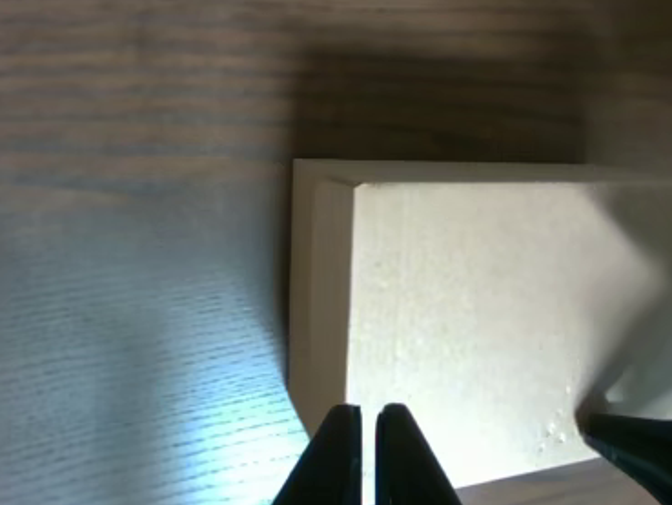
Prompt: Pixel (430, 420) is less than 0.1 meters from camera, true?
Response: no

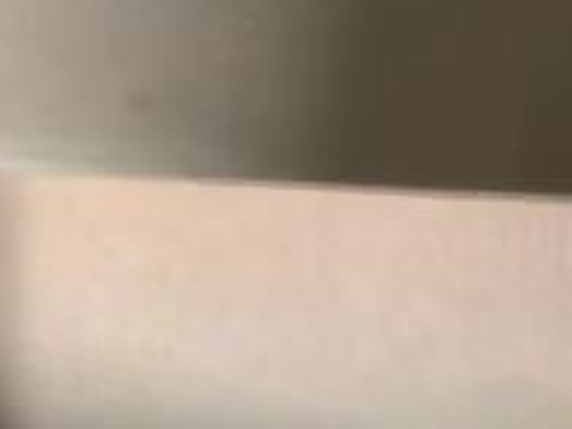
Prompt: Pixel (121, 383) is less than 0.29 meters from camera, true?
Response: yes

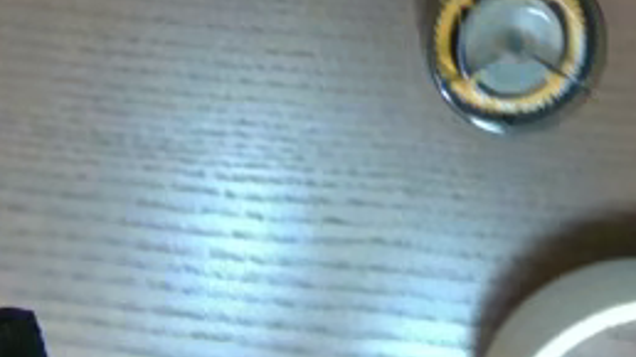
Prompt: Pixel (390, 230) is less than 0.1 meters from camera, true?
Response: no

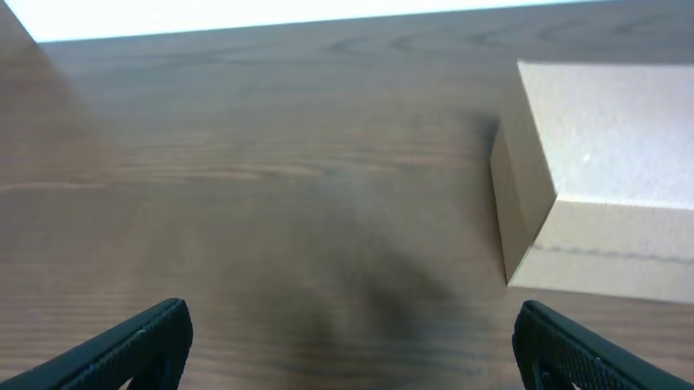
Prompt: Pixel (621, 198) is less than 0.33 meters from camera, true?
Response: yes

